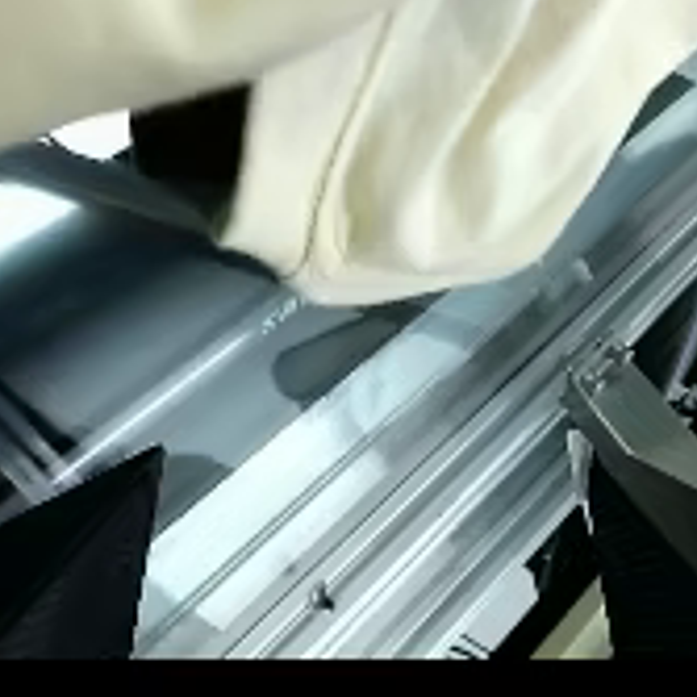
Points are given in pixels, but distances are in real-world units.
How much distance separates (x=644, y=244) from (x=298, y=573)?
7.96 inches

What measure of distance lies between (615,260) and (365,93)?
224mm

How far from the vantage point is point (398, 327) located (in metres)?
0.283

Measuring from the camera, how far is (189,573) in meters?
0.267

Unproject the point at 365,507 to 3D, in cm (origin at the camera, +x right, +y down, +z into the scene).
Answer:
(0.6, 5.3, 33.9)

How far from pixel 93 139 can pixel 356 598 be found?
21.5 centimetres

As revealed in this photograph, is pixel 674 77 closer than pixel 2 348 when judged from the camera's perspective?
No

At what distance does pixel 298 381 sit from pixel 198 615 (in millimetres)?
78

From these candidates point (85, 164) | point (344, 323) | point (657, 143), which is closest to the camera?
point (85, 164)

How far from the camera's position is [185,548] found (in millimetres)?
257

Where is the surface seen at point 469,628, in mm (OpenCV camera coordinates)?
(53, 124, 445)

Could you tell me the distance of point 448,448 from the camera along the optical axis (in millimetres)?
369

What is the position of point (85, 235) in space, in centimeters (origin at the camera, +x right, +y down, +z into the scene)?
(-4.8, -2.1, 18.3)

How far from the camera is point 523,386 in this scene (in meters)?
0.385

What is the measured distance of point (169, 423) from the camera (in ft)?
0.749

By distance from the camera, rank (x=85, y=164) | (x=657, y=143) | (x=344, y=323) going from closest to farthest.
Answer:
(x=85, y=164), (x=344, y=323), (x=657, y=143)

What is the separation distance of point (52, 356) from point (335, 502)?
141 millimetres

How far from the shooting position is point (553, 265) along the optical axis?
1.147ft

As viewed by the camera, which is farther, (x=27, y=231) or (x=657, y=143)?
(x=657, y=143)

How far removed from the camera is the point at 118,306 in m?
0.200

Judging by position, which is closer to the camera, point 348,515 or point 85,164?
point 85,164

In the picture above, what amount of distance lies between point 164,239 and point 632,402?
9.71 inches

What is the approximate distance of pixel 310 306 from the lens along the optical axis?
0.808 feet
